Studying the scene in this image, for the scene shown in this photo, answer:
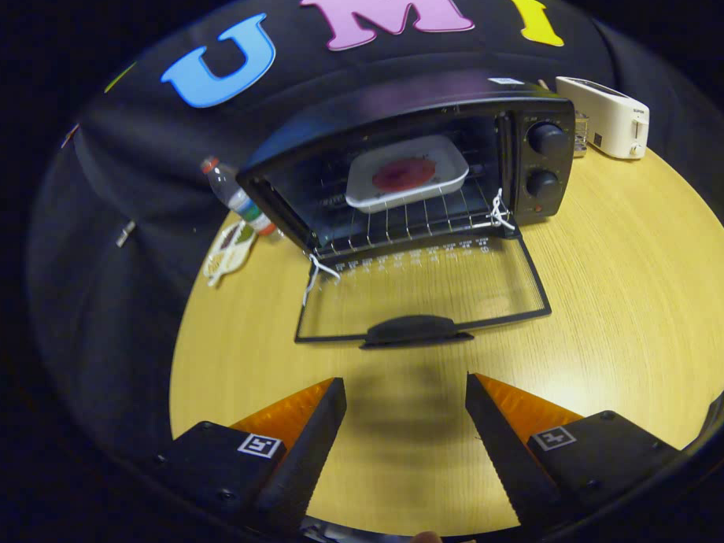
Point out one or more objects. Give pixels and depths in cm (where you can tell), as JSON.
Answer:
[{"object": "white toaster", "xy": [605, 115]}, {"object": "plastic bottle", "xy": [237, 197], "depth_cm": 36.6}, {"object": "white tray", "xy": [445, 162]}, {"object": "wooden table", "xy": [641, 300]}, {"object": "black toaster oven", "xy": [538, 153], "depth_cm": 17.0}]

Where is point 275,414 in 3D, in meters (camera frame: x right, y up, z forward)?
(-0.045, -0.077, 0.101)

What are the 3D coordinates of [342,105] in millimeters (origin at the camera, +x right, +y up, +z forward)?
(-35, 234, 256)

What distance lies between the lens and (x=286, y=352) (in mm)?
319

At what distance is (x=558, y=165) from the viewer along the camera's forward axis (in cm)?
17.7

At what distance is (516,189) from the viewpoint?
22.0cm

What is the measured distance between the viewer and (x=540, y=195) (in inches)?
8.22

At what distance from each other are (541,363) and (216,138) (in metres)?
0.871

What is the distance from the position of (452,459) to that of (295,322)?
27.2 cm

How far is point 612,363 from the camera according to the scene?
14.2cm

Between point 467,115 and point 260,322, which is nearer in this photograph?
point 467,115

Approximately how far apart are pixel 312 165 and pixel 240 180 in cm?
13.9

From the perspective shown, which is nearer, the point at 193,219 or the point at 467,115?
the point at 467,115

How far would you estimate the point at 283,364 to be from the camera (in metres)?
0.311

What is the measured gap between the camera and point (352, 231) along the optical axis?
1.069 feet

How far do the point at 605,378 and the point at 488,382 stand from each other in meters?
0.167

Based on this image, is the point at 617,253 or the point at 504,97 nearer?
the point at 504,97

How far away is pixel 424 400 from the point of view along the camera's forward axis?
8.52 inches
